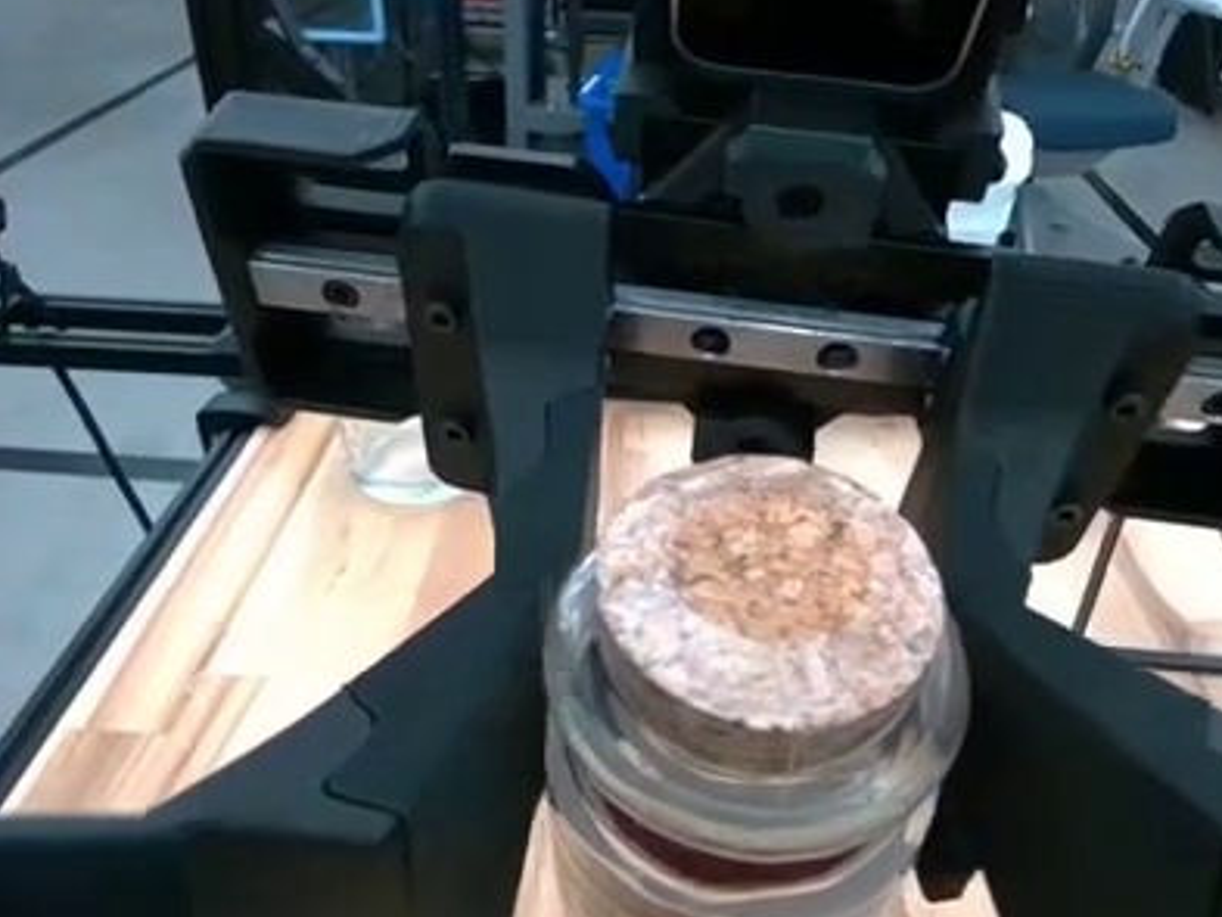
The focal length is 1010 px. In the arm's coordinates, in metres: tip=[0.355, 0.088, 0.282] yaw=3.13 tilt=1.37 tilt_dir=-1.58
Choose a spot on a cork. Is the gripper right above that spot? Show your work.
Cork: at (772, 598)
Where the gripper would land: (745, 615)
Error right in the image ≈ 0.000 m
Error up in the image ≈ -0.017 m
Image right, in the arm's axes = (cos(yaw), sin(yaw)) = (cos(3.13), sin(3.13)) = (-1.000, 0.012)
Image up, in the arm's axes = (-sin(yaw), cos(yaw)) = (-0.012, -1.000)
Move = error right × image right + error up × image up = 0.000 × (-1.000, 0.012) + (-0.017) × (-0.012, -1.000) = (0.000, 0.017) m
Target = tip + move = (0.355, 0.088) + (0.000, 0.017) = (0.355, 0.105) m
Length of the move = √(0.000² + 0.017²) = 0.017 m
Lined up (within 0.02 m)? 0.017 < 0.02, so yes
